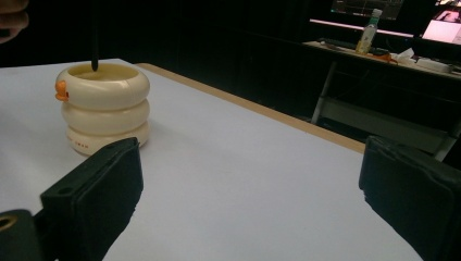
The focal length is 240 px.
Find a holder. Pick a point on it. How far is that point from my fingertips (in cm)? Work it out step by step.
Where the fingertips would meet: pixel (248, 144), depth ≈ 11.2 cm
Holder: pixel (102, 107), depth ≈ 26.4 cm
Ahead = object depth - fingertip depth = 26.4 - 11.2 = 15.2 cm
Right of the fingertips ≈ -15.2 cm
Down from the fingertips ≈ -3.3 cm
Distance = √(ahead² + right² + down²) = √(15.2² + (-15.2)² + (-3.3)²) = 21.7 cm
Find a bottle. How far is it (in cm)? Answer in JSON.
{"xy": [368, 32], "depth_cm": 118.6}
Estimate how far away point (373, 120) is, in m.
1.646
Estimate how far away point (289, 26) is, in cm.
168.7
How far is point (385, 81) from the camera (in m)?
1.569
